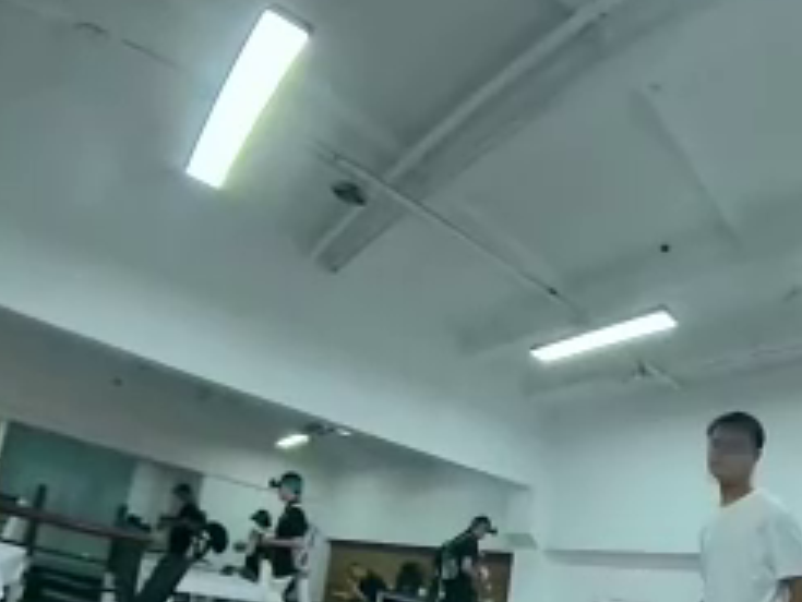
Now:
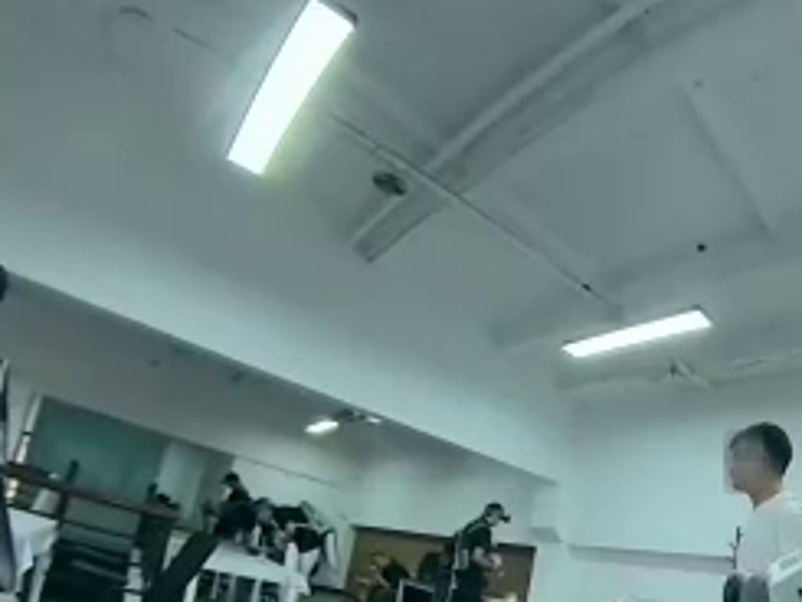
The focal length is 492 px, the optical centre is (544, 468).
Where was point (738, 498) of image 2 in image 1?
[711, 495]
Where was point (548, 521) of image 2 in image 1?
[523, 527]
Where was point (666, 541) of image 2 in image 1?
[641, 541]
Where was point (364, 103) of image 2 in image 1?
[323, 113]
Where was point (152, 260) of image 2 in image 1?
[112, 278]
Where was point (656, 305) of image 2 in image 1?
[621, 307]
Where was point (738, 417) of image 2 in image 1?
[710, 413]
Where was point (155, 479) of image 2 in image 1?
[125, 500]
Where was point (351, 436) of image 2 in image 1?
[322, 449]
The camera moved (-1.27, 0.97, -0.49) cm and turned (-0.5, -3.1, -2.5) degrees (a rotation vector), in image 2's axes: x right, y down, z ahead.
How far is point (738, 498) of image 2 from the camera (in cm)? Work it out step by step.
Match in image 1: (711, 495)
Lens distortion: small
With the camera's turn undone = (711, 495) rotated by (0.5, 3.1, 2.5) degrees = (740, 499)
Parallax in x = 740 - 738 = 2 px, too small to triangulate
Estimated depth ≈ 398.4 cm
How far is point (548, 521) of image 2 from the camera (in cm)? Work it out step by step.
Match in image 1: (523, 527)
Lens distortion: small
With the camera's turn undone = (523, 527) rotated by (0.5, 3.1, 2.5) degrees = (547, 522)
Parallax in x = 547 - 548 = -1 px, too small to triangulate
Estimated depth ≈ 500.9 cm
